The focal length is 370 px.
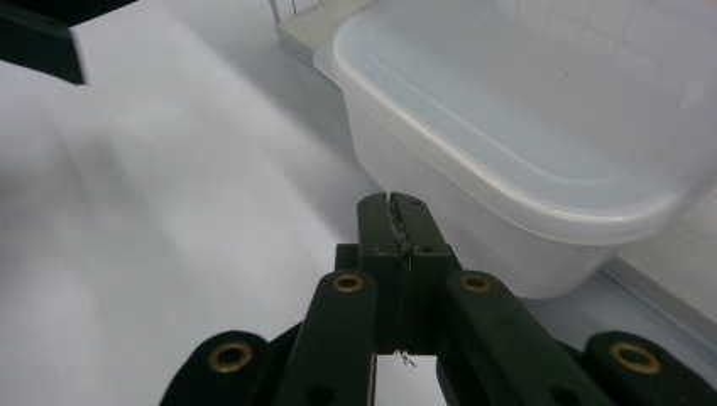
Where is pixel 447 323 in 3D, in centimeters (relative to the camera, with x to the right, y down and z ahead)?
(1.8, 2.4, 7.4)

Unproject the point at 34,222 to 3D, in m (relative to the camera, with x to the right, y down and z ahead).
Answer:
(-0.184, 0.011, 0.207)

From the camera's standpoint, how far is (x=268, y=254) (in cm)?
18.0

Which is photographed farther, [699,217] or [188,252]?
[188,252]

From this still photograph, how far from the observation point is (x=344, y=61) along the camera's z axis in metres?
0.140

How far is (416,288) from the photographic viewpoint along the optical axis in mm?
77

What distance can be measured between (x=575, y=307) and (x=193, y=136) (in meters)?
0.229

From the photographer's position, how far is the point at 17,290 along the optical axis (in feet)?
0.600

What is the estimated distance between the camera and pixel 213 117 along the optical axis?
24.4cm

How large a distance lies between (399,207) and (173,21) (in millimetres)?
327

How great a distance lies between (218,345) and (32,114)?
1.015 feet

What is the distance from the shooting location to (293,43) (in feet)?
0.867

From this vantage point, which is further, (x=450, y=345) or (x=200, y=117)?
(x=200, y=117)

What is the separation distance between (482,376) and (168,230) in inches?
7.23

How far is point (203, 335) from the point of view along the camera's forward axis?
6.30 inches

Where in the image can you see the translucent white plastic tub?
(508, 144)

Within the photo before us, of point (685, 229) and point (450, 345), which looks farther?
point (685, 229)

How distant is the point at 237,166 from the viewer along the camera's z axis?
8.48 inches
